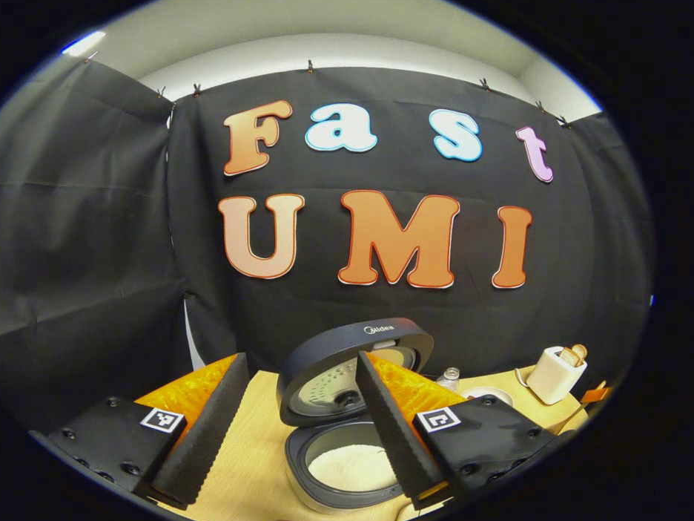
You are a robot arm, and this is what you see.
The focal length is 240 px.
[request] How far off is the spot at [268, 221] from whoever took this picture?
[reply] 29.0in
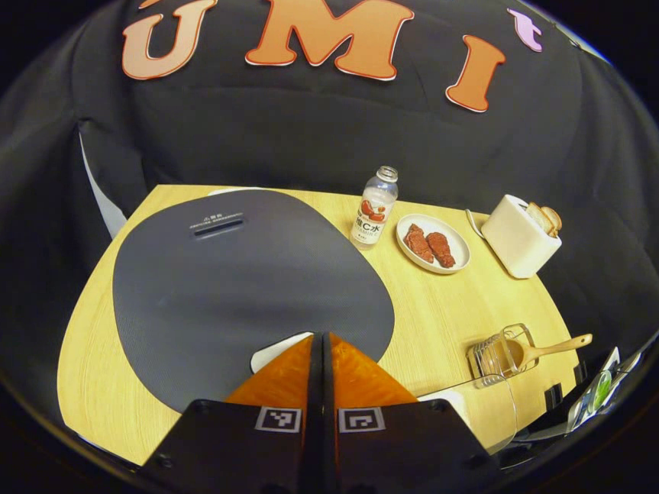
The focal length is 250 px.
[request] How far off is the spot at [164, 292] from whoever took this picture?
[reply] 5.9in
